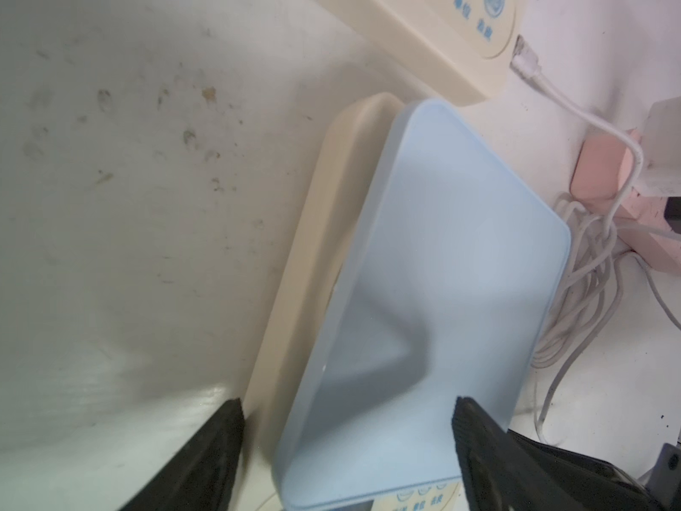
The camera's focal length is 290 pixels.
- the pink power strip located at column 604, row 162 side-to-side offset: right 6.5 inches
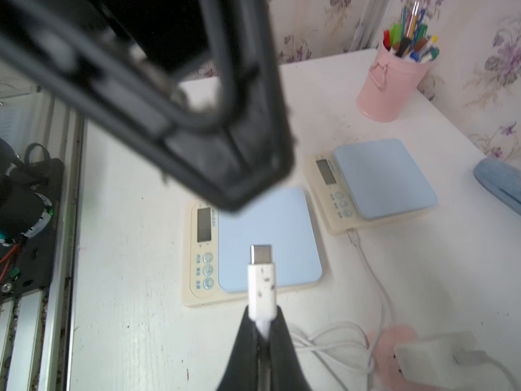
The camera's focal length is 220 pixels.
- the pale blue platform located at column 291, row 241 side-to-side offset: right 1.4 inches
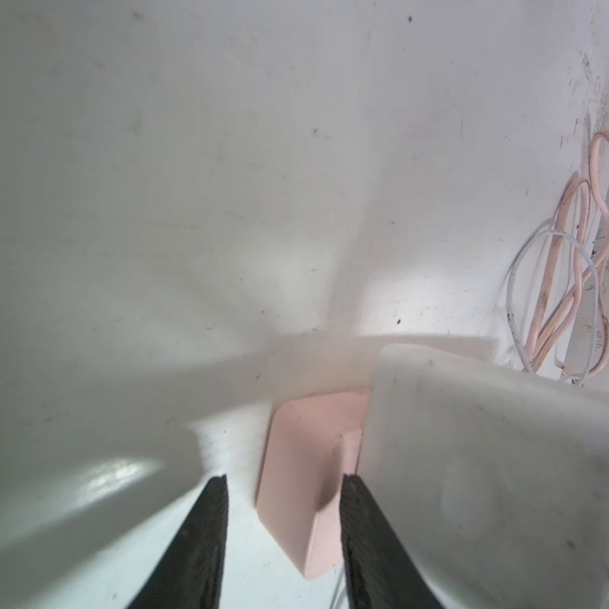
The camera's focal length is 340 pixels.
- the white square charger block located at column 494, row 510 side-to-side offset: right 1.7 inches
